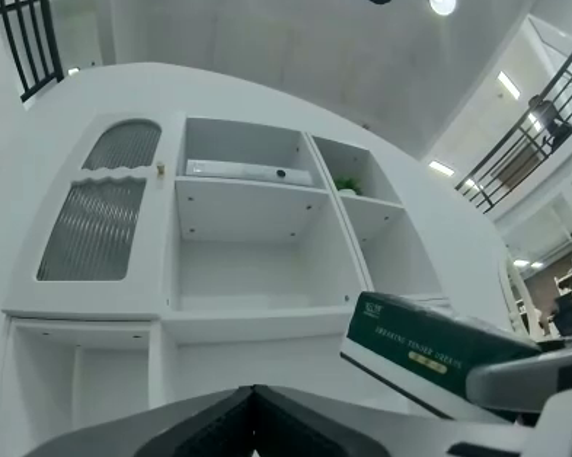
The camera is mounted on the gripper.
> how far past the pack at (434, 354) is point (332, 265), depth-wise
0.413 metres
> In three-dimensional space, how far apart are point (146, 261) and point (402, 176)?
1.621 metres
